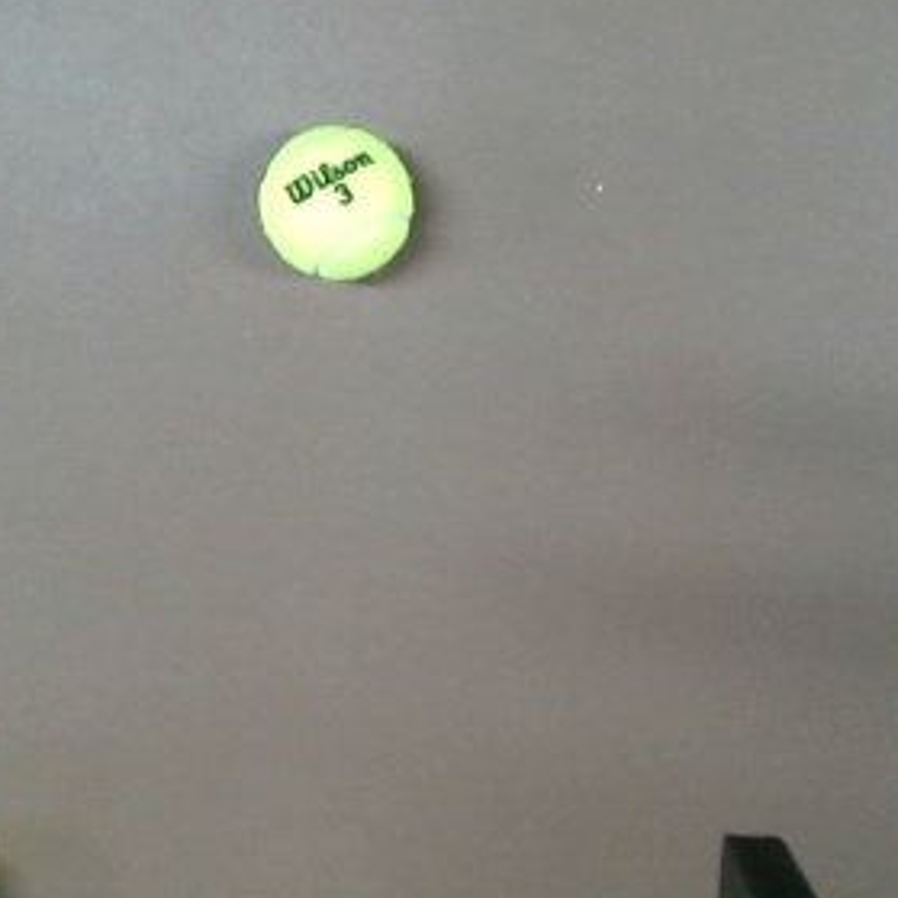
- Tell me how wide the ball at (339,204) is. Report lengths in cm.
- About 6.9 cm.
